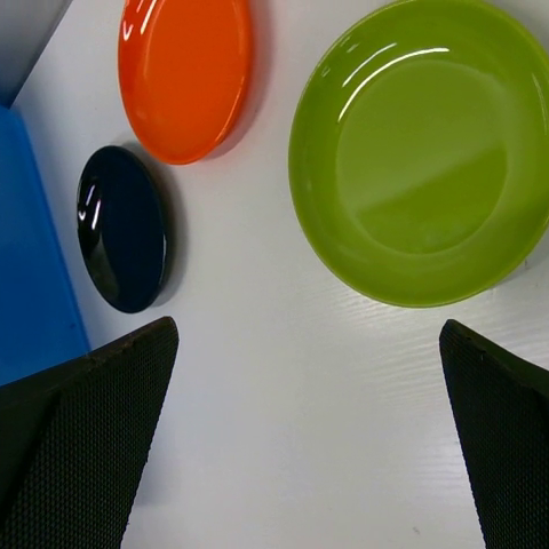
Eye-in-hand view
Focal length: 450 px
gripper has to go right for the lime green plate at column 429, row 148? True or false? true
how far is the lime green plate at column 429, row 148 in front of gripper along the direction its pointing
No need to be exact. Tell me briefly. The lime green plate at column 429, row 148: 4 inches.
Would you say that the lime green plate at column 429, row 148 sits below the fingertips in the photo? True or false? False.
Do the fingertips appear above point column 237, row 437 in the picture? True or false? True.
